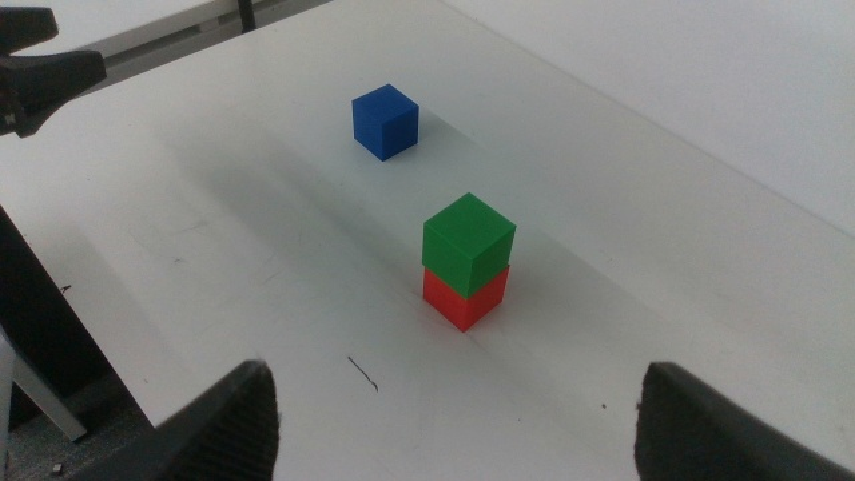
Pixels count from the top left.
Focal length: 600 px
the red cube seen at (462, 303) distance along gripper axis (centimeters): 34.0
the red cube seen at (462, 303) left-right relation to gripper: right
